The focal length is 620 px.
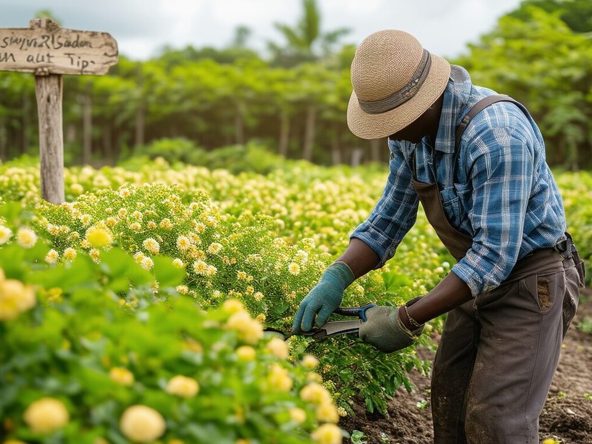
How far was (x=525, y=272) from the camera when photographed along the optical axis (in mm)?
2255

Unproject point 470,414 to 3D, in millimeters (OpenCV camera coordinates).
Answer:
(633, 698, 2260)

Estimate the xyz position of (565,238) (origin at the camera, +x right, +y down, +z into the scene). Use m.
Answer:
(1.03, 0.06, 2.38)

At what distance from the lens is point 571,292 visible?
2.39 m

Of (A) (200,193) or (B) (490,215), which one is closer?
(B) (490,215)

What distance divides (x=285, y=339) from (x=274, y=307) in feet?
0.55

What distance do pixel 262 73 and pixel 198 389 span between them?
18.2 meters

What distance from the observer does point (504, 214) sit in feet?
6.66

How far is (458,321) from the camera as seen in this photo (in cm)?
255

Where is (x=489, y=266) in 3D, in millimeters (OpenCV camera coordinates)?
(635, 147, 2051)

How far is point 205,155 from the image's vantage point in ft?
40.2

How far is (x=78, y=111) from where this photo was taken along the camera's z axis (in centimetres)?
1921

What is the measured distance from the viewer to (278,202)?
16.1 feet

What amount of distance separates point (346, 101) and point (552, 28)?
7.12 meters

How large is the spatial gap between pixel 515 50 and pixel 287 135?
7352mm

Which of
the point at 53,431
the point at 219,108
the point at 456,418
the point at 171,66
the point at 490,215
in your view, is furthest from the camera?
the point at 171,66

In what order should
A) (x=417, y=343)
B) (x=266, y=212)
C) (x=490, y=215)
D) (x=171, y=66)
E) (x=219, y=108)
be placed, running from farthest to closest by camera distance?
(x=171, y=66), (x=219, y=108), (x=266, y=212), (x=417, y=343), (x=490, y=215)

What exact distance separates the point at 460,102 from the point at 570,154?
15593 millimetres

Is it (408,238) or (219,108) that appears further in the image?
(219,108)

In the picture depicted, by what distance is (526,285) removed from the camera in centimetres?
225

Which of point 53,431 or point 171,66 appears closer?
point 53,431

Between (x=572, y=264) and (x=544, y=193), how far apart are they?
1.26 feet

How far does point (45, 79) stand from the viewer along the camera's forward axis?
3.88 meters
